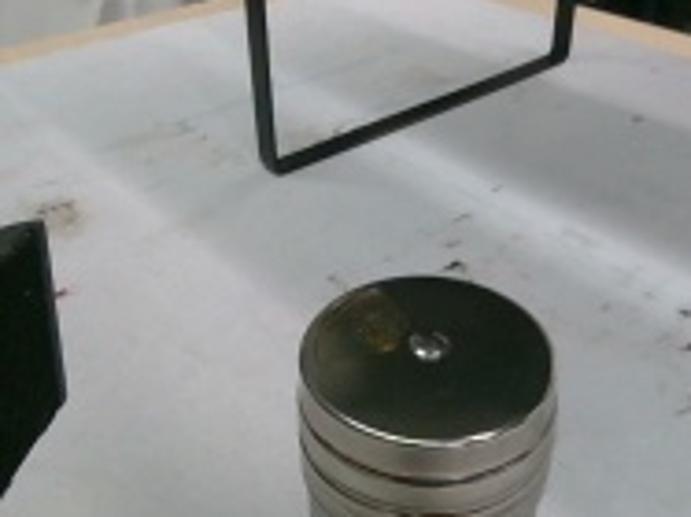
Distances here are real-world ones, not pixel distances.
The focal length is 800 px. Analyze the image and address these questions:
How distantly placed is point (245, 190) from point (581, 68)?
213 millimetres

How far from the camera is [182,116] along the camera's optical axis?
1.273 ft

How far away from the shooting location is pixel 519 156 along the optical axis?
0.349 metres

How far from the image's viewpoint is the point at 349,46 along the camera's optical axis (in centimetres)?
46.6

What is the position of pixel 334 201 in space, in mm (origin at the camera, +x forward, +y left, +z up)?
(320, 4, 23)

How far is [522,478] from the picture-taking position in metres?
0.124

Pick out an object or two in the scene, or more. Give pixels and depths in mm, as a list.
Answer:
- steel can [426,463]: 116 mm

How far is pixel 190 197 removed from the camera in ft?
1.063

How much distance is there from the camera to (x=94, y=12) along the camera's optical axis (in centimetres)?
165.4

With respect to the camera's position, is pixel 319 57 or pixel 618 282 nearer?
pixel 618 282

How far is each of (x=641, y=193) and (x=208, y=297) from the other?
177mm

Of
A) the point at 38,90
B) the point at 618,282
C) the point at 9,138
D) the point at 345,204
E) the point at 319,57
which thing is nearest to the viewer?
the point at 618,282

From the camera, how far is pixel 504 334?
131 mm

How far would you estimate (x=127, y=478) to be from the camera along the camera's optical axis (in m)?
0.209

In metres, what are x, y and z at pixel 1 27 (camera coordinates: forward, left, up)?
(1.584, 0.684, 0.462)

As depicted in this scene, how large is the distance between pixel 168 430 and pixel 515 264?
0.430 feet

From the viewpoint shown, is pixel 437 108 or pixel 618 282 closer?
pixel 618 282

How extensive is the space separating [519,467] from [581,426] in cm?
10.6
